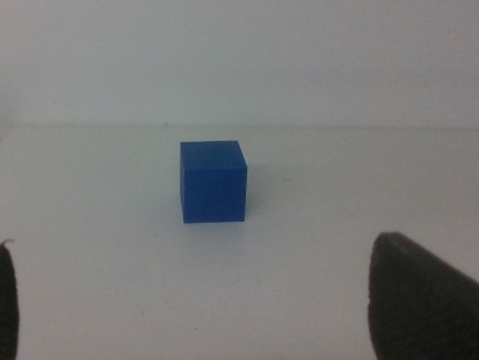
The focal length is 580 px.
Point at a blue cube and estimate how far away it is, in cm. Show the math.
Pixel: (213, 180)
Edges: (212, 141), (214, 221)
Size in the image = √((214 − 212)² + (221 − 141)²) = 80 px
Real size ≈ 6.6 cm
Distance from the camera = focal length × real size / size in the image = 580 × 6.6 / 80 = 47.9 cm
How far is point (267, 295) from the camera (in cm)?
39.3
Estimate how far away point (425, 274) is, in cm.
9.5
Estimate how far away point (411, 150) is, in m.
0.58
